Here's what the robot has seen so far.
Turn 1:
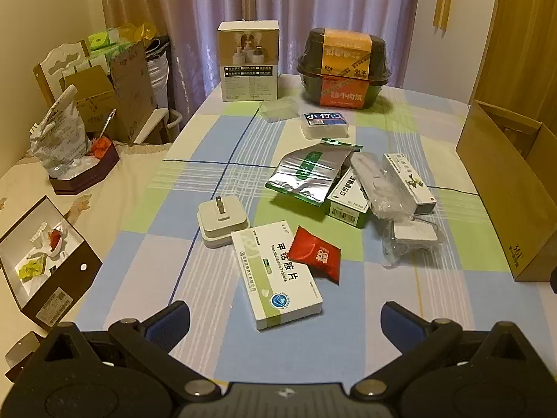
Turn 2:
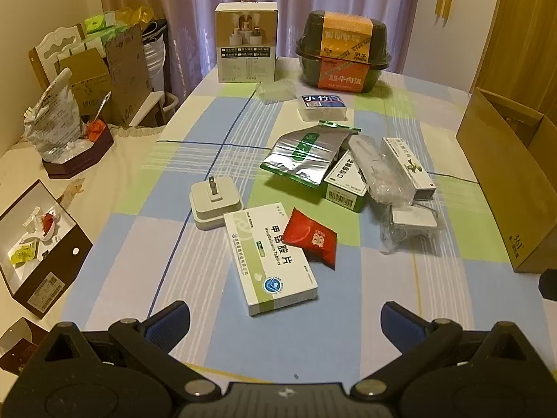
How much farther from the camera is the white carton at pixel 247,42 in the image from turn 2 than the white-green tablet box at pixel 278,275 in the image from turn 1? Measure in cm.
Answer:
21.8 cm
